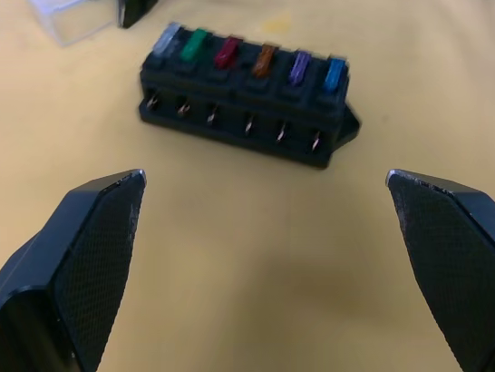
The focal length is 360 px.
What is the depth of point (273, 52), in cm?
16.7
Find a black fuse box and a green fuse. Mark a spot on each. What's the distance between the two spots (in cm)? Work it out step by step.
Black fuse box: at (264, 113), depth ≈ 15.8 cm
Green fuse: at (191, 49), depth ≈ 16.6 cm
Offset in the image plane ≈ 4.5 cm
Depth offset = 16.6 - 15.8 = 0.8 cm
Total distance = √(offset in the image plane² + depth offset²) = √(4.5² + 0.8²) = 4.6 cm
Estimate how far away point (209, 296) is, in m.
0.115
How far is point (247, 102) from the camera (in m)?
0.161
